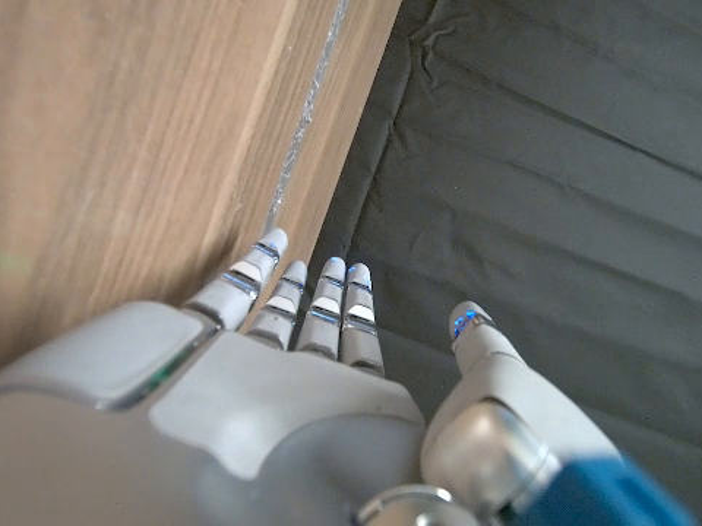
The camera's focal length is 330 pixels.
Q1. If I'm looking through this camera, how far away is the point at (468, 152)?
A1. roughly 19.5 inches

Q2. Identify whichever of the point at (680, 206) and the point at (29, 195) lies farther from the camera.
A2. the point at (680, 206)

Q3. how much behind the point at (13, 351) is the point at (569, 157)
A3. roughly 15.7 inches

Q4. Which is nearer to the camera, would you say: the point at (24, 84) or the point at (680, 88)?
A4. the point at (24, 84)

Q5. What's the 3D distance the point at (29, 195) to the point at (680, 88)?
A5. roughly 28.9 inches

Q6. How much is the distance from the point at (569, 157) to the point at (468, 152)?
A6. roughly 6.1 inches

